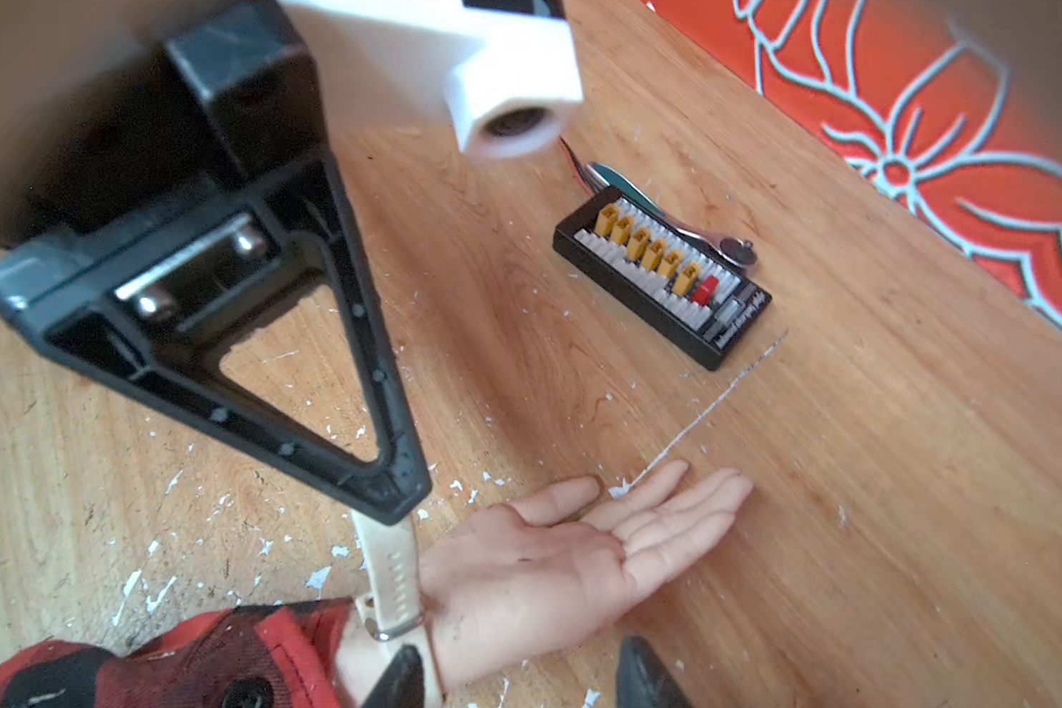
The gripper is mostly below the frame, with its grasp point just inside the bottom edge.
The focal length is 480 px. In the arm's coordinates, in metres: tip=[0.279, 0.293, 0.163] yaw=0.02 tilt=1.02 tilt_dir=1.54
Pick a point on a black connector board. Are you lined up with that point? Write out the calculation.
Black connector board: pixel (663, 286)
Where the gripper would land if lowered vertically: (498, 696)
Offset right in the picture ≈ 0.103 m
Offset up in the picture ≈ 0.224 m
Picture right, in the arm's axes = (cos(yaw), sin(yaw)) = (cos(0.02), sin(0.02)) = (1.000, 0.020)
Picture up, in the arm's axes = (-sin(yaw), cos(yaw)) = (-0.020, 1.000)
Move = offset right × picture right + offset up × picture up = 0.103 × (1.000, 0.020) + 0.224 × (-0.020, 1.000) = (0.099, 0.226) m
Goal = tip + move = (0.279, 0.293) + (0.099, 0.226) = (0.378, 0.519) m
Length of the move = √(0.099² + 0.226²) = 0.247 m
Lined up (within 0.02 m)? 0.247 ≥ 0.02, so no
